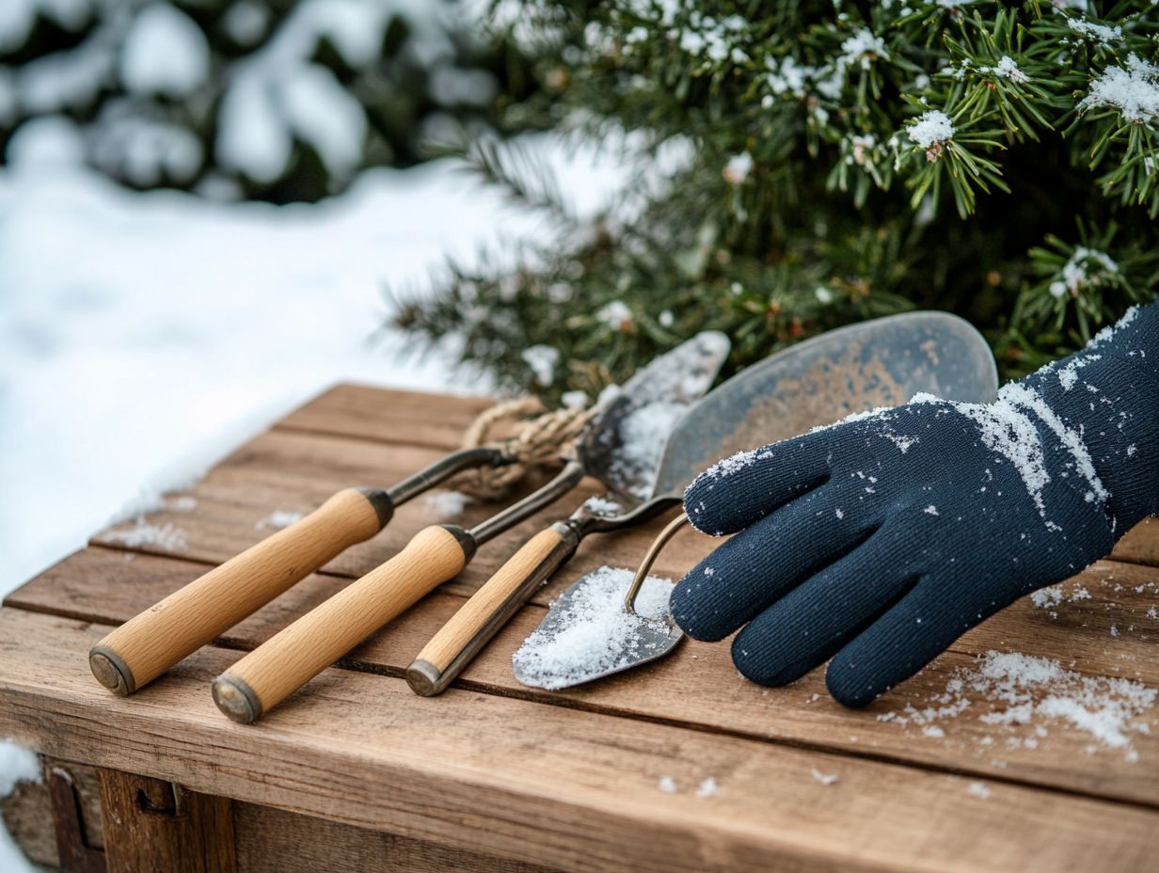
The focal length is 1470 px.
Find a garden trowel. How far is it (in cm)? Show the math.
Position in the image: (450, 543)
Endpoints: (224, 709), (728, 344)
Size in the image = √((728 − 224)² + (709 − 344)²) = 622 px
Actual size ≈ 20.5 cm
Depth = focal length × actual size / size in the image = 1470 × 20.5 / 622 = 48.4 cm
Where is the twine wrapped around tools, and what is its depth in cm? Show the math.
Position in the image: (518, 442)
Endpoints: (448, 485), (594, 405)
Size in the image = √((594 − 448)² + (485 − 405)²) = 166 px
Actual size ≈ 6.7 cm
Depth = focal length × actual size / size in the image = 1470 × 6.7 / 166 = 59.3 cm
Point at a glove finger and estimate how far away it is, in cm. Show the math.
Position in the image: (766, 563)
Endpoints: (675, 622), (868, 513)
Size in the image = √((868 − 675)² + (622 − 513)²) = 222 px
Actual size ≈ 6.7 cm
Depth = focal length × actual size / size in the image = 1470 × 6.7 / 222 = 44.4 cm
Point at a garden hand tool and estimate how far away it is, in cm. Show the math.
Position in the image: (722, 433)
Endpoints: (407, 674), (954, 317)
Size in the image = √((954 − 407)² + (674 − 317)²) = 653 px
Actual size ≈ 25.0 cm
Depth = focal length × actual size / size in the image = 1470 × 25.0 / 653 = 56.3 cm
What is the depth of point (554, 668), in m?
0.452
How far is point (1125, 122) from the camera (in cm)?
48.0
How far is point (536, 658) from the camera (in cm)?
45.8
